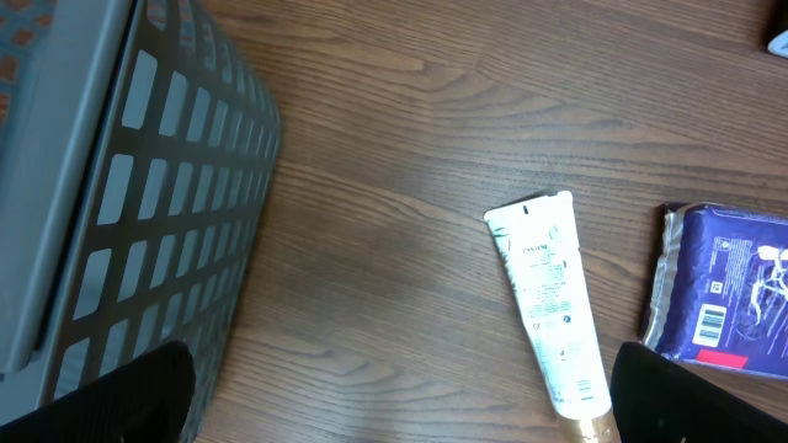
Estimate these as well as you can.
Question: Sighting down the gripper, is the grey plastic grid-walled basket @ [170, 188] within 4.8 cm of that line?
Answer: no

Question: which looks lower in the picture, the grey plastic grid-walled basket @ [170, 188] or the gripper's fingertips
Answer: the gripper's fingertips

